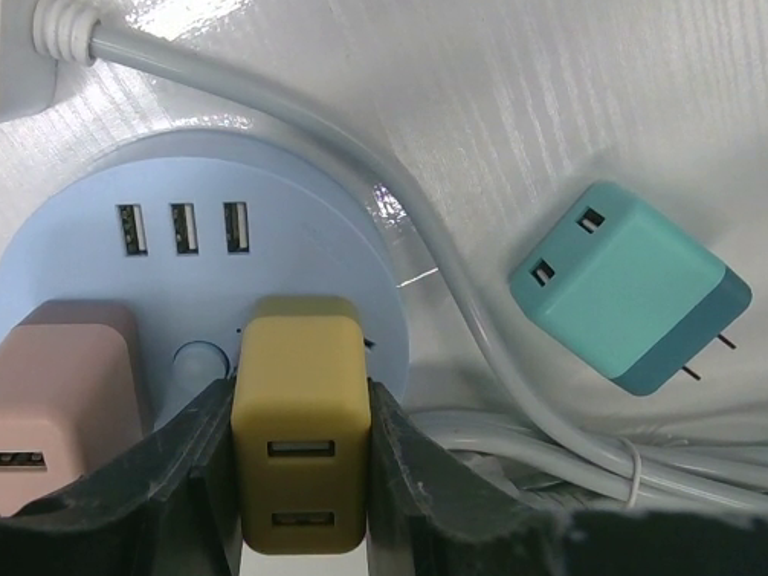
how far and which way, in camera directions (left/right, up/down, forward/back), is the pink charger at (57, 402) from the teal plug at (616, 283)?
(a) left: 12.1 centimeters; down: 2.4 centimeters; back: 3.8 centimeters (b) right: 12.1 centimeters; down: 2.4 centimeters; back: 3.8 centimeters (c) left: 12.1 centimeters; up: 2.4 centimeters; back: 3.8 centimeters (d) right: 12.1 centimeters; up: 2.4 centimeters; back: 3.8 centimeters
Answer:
a
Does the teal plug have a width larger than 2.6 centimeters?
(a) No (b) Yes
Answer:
b
